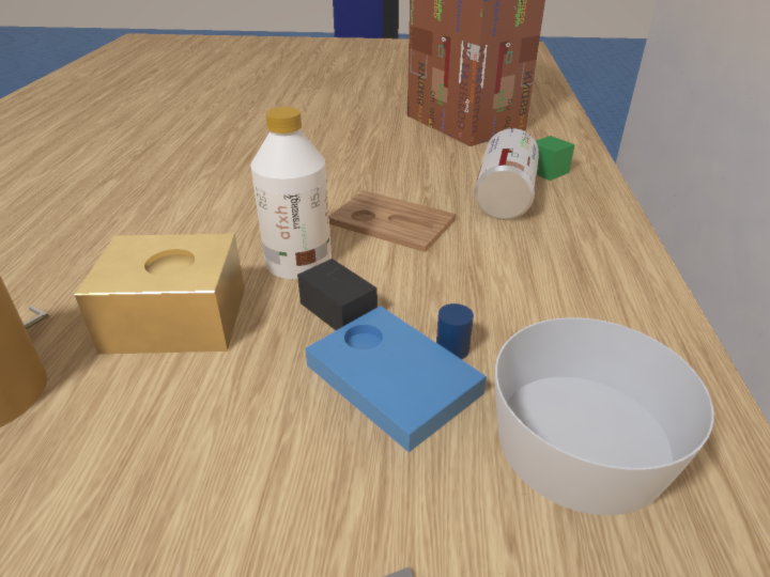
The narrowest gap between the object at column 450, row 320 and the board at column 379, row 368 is 0.006 metres.
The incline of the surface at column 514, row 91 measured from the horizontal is 90 degrees.
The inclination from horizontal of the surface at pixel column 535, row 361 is 80 degrees.
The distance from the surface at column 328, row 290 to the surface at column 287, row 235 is 0.078 metres.
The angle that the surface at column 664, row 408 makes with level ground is 80 degrees.
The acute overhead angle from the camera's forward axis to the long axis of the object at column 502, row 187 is 14 degrees.
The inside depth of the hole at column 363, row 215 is 0.005 metres.
